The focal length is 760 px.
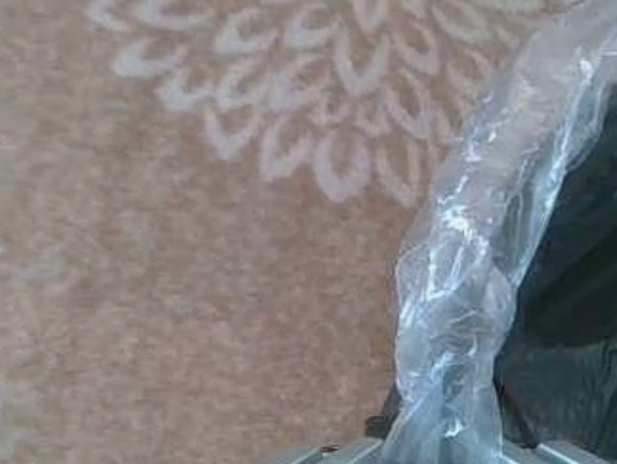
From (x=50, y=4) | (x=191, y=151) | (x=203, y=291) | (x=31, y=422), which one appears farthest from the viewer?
(x=50, y=4)

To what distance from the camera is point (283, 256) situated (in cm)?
51.6

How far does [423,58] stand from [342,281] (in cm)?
20.5

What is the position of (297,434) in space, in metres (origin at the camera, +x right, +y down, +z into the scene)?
(-0.007, 0.126, 0.466)

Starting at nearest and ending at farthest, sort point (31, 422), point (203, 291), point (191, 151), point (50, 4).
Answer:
point (31, 422)
point (203, 291)
point (191, 151)
point (50, 4)

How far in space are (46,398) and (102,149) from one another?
0.574 feet

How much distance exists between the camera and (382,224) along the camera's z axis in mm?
533

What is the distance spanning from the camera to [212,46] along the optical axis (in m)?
0.59

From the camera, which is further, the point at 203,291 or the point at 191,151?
the point at 191,151

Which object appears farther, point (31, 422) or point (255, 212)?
point (255, 212)

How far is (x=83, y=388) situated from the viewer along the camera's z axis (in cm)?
46.8

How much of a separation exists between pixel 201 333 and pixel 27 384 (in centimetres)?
10.7

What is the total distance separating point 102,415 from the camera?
1.517ft

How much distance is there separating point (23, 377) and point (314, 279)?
19.0 cm

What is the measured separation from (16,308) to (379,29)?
34.1cm

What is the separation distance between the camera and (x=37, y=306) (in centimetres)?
48.8

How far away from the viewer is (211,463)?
0.46 meters

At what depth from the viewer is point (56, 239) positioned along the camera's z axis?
0.51 m

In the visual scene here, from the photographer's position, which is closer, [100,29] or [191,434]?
[191,434]

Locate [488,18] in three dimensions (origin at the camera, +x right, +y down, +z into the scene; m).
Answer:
(0.150, -0.179, 0.623)

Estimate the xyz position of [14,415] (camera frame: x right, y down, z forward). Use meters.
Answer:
(-0.174, 0.109, 0.458)

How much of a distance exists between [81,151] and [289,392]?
222 millimetres

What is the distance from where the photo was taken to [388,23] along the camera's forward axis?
0.61 meters
